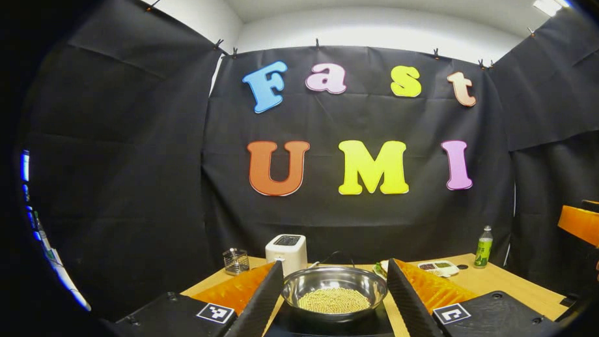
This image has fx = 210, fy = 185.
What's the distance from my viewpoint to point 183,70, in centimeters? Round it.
89 centimeters

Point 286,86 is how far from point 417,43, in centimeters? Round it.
94 centimeters

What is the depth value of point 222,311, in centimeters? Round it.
7 centimeters

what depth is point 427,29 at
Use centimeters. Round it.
98 centimeters

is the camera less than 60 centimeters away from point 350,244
no

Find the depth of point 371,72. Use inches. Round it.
38 inches

